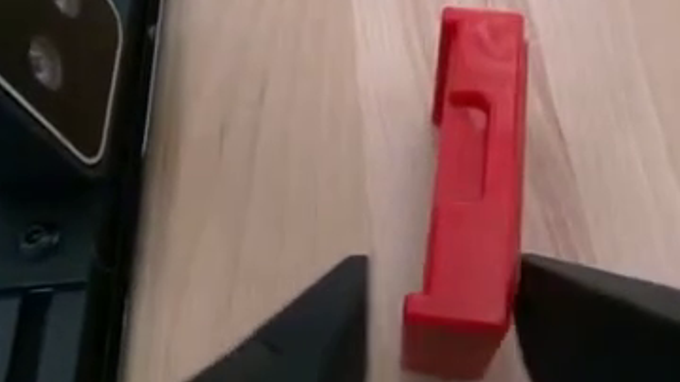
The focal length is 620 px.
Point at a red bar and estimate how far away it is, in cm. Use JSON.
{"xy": [458, 314], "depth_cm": 9.1}
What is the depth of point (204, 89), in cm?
15.3
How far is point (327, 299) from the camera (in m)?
0.084
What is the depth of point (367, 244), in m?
0.132
